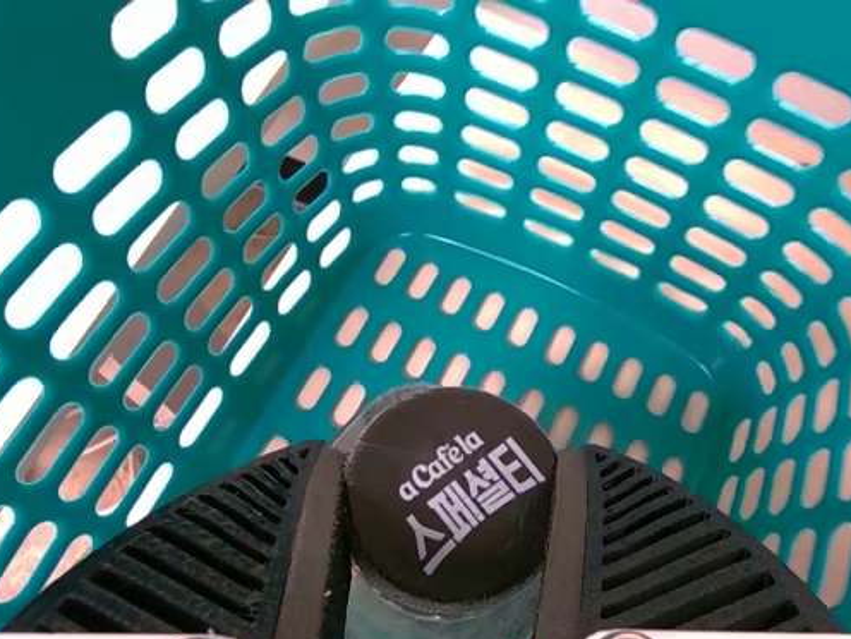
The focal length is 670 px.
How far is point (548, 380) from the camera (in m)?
0.313
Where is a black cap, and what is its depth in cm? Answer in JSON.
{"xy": [450, 471], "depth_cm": 11.6}
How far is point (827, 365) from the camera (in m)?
0.247
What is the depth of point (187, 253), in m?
0.218
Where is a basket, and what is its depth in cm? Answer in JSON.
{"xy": [731, 239], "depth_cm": 26.1}
